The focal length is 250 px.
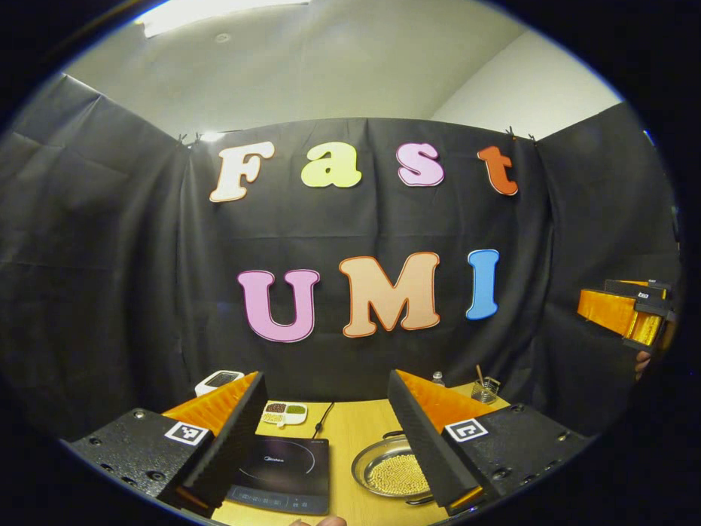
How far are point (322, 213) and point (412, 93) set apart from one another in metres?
1.627

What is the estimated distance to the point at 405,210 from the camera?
811mm

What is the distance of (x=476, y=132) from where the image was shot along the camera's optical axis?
0.851 meters

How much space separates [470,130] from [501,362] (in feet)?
3.832

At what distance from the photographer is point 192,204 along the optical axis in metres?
0.801

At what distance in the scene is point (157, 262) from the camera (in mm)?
724

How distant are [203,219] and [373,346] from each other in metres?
0.837

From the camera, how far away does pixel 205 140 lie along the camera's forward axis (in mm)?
819

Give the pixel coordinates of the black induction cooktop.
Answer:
[283, 472]

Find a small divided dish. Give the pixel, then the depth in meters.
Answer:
(283, 413), 0.664 meters

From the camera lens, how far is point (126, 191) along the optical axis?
0.521 m

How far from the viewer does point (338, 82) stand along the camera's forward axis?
131.3 centimetres

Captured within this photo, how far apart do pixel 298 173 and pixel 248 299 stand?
54.9cm

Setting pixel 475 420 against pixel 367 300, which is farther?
pixel 367 300

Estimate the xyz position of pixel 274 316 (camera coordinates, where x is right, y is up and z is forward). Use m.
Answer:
(-0.262, -0.214, 0.788)

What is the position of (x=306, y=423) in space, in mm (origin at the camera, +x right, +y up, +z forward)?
(-127, -599, 620)

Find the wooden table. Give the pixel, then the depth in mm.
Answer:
[352, 434], 560 mm

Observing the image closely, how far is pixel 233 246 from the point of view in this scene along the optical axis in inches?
31.42

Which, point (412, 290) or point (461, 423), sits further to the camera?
point (412, 290)

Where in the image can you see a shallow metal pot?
[386, 472]

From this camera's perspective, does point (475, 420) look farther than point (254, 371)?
No
